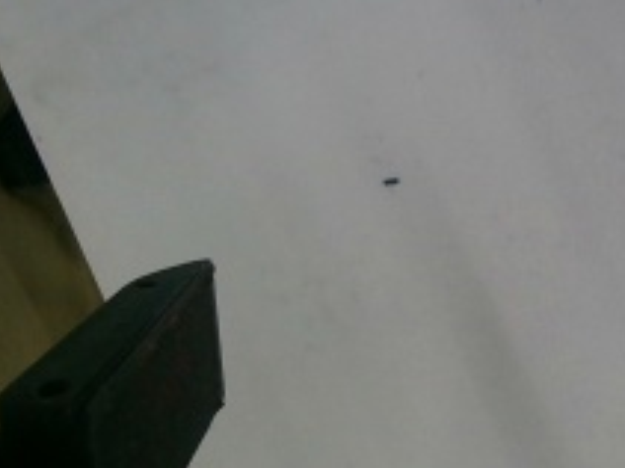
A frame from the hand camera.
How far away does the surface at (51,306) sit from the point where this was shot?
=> About 36.2 centimetres
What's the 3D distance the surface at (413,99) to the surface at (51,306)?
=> About 23.4 centimetres
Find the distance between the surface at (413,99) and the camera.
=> About 22.7 centimetres
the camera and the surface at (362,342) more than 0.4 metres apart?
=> No
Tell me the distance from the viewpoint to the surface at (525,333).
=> About 21.6 centimetres
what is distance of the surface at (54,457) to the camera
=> About 6.8 centimetres
